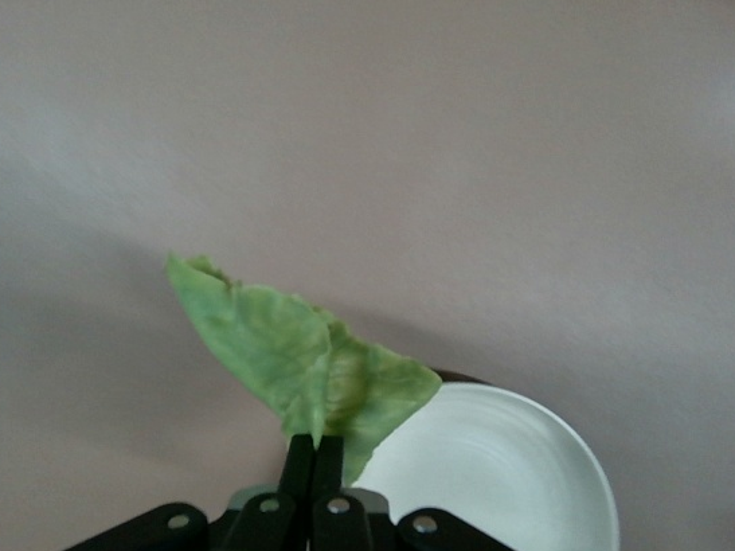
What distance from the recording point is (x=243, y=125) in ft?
0.989

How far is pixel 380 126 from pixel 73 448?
0.858 feet

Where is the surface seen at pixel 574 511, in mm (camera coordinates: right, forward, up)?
(125, 316, -143)

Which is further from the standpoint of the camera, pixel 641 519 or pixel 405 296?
pixel 641 519

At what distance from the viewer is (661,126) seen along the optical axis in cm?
32.8

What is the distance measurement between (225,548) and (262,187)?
0.775ft

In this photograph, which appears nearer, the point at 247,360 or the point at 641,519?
the point at 247,360

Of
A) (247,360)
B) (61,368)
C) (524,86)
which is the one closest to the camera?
(247,360)

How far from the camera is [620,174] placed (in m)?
0.326

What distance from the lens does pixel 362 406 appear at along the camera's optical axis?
16.1cm

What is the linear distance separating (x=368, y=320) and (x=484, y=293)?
0.237 feet

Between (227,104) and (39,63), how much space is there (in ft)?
0.352

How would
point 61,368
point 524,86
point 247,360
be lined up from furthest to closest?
1. point 524,86
2. point 61,368
3. point 247,360

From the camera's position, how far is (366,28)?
307 millimetres

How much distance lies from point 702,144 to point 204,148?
0.998ft

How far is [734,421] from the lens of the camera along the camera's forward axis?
33.9 centimetres

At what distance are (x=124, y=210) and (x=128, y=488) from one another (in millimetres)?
164

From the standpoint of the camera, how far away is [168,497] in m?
0.303

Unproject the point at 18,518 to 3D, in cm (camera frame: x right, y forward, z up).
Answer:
(-20.6, 29.4, -14.3)

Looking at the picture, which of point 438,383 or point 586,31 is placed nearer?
point 438,383

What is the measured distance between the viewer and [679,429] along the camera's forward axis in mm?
335

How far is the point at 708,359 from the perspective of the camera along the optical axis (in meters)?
0.336

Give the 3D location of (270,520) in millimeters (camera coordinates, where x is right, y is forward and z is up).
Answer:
(-21, 109, -52)
